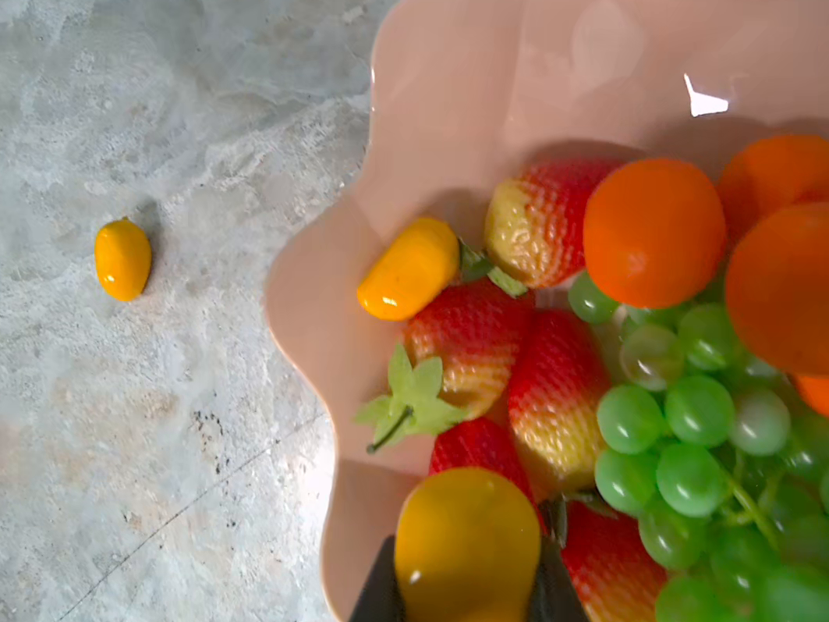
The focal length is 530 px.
is the round orange tangerine near 654,216 thinner than 7 centimeters across
1: No
2: Yes
2

I'd like the distance from the camera to the round orange tangerine near 654,216.
1: 1.4 centimeters
2: 14.8 centimeters
3: 3.1 centimeters
4: 6.8 centimeters
2

How far apart, point to point, are the little yellow fruit near 124,252 and the round orange tangerine near 654,216?
1: 24.9 centimeters
2: 13.1 centimeters
1

